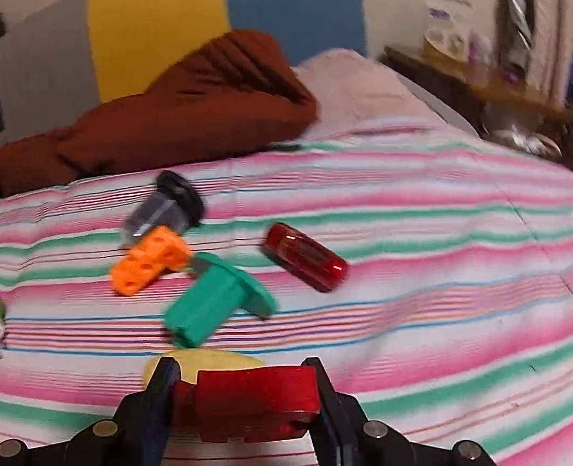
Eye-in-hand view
Q: Find the distance between the spot at (328, 218) and the camera. (Unit: metres)
A: 0.307 m.
Q: What's the as-the-crow-flies distance from the spot at (328, 218) to the spot at (237, 83)? (Unit: metres)
A: 0.286 m.
Q: Could you check which is nearer to the camera, the spot at (96, 370) or the spot at (265, 224)?
A: The spot at (96, 370).
